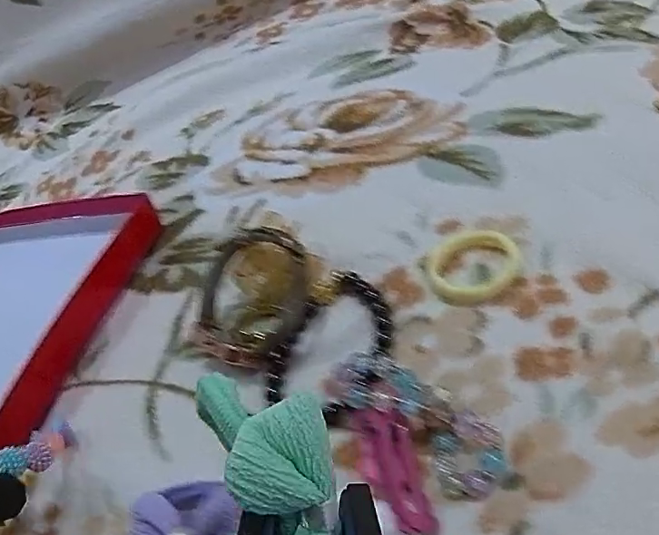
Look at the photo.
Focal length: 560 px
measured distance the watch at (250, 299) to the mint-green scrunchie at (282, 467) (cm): 17.2
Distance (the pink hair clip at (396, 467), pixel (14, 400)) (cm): 18.6
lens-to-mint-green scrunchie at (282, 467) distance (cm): 9.6
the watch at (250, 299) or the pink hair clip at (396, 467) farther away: watch
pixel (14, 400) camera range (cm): 23.4
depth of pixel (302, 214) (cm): 29.8
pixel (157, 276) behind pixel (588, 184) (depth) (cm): 6.7
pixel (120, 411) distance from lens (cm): 23.6
